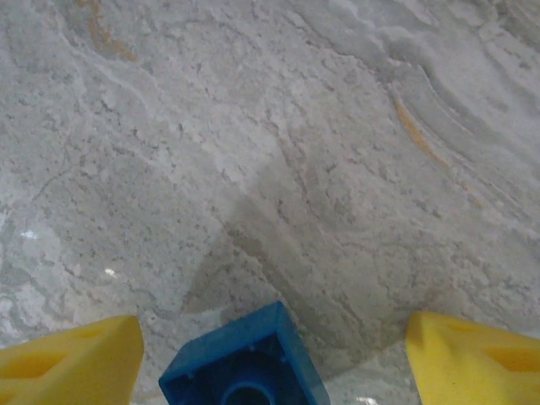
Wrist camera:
the surface at <245, 41> camera depth:
9.6 centimetres
distance from the surface at <299, 350> to the surface at <73, 46>:
10.7 centimetres
camera range to the surface at <62, 285>:
10.3 centimetres
true distance the surface at <62, 285> to the surface at <147, 163>:
4.6 centimetres
